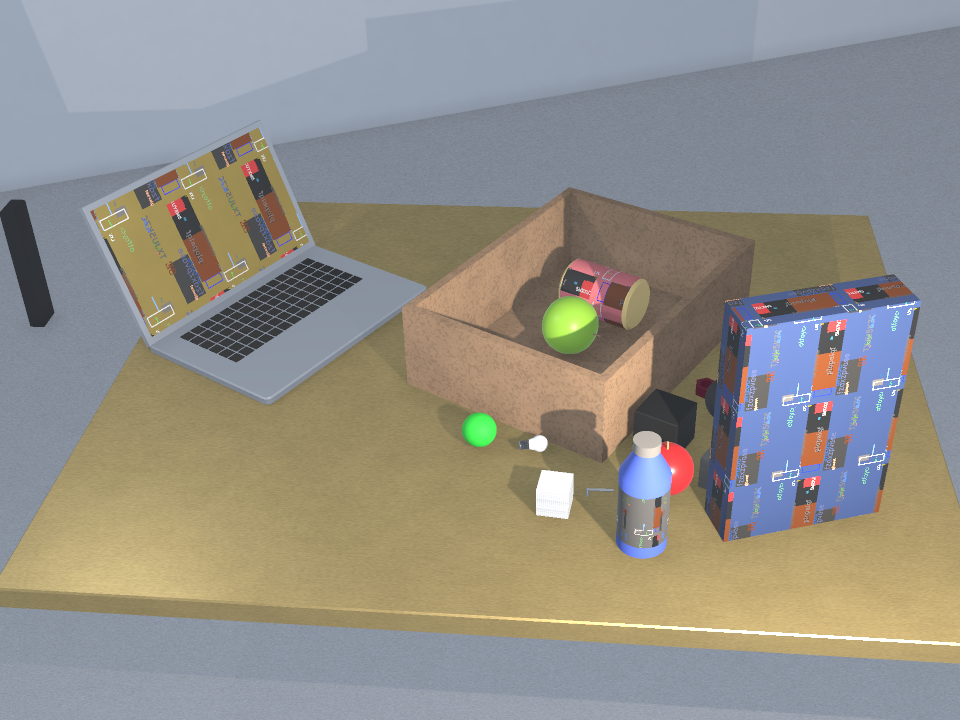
How distant is pixel (681,215) from the laptop at (236,270)?
Around 0.7 meters.

Determine the distance from the box at (807,404) to the ball at (479,429).
It comes to 0.4 meters.

Along the viewing direction, how far away is the block at (554,494)?
1.4 meters.

How far from pixel (123,258) is pixel (797,138)?
2.6 meters

The box at (807,404) is less than 2.2 meters from camera, true? Return a boolean.
true

Which is further off, the ball at (479,429) or pixel (797,138)?
Pixel (797,138) is further away.

